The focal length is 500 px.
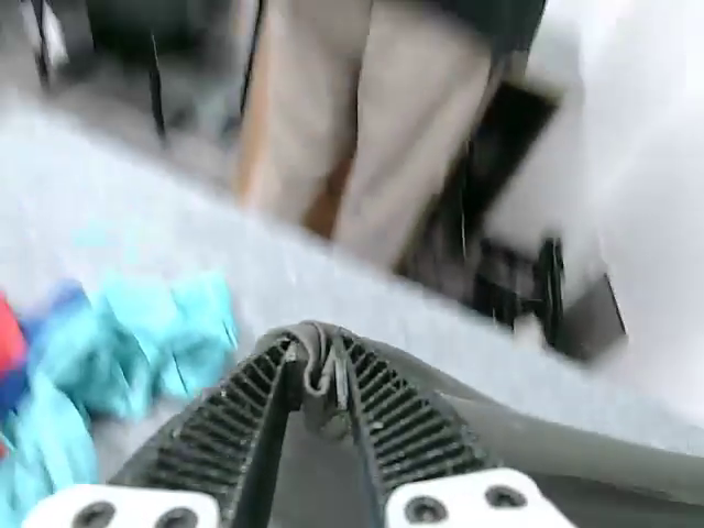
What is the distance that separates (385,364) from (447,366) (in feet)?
1.566

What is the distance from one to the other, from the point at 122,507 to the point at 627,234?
4.181 feet

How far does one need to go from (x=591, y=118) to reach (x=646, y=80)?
0.151m

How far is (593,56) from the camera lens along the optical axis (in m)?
1.158

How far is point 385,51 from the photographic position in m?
0.680

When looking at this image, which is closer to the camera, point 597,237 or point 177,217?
point 177,217

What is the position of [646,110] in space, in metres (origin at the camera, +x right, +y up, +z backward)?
(0.650, 0.311, -1.060)

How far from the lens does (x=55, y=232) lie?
572 millimetres

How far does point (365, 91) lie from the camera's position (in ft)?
2.470

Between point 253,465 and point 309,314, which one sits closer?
point 253,465

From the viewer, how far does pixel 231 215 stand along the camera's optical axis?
26.37 inches

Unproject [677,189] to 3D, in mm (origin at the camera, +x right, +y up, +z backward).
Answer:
(682, 137, -1010)

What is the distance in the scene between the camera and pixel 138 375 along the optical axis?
44.8cm

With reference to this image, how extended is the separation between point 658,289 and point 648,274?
0.142 feet

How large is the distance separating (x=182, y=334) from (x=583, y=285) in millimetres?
1119

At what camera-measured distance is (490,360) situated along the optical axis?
1.930ft

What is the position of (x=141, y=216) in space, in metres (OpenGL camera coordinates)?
(-0.246, 0.052, -0.626)

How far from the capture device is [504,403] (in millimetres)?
546

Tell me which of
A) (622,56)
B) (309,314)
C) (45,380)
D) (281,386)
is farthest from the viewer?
(622,56)

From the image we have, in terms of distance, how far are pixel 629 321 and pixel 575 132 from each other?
18.44 inches

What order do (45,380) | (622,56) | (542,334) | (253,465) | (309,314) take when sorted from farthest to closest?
(542,334), (622,56), (309,314), (45,380), (253,465)

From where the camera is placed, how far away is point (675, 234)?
1.015 meters

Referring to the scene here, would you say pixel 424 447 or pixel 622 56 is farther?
pixel 622 56
